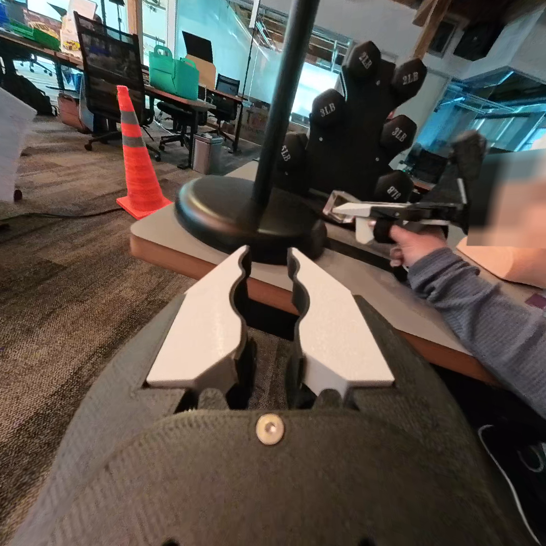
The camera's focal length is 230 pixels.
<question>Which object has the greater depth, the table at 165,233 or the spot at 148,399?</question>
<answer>table at 165,233</answer>
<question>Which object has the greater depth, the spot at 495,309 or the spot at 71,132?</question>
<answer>spot at 71,132</answer>
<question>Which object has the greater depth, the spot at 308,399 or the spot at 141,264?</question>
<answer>spot at 141,264</answer>
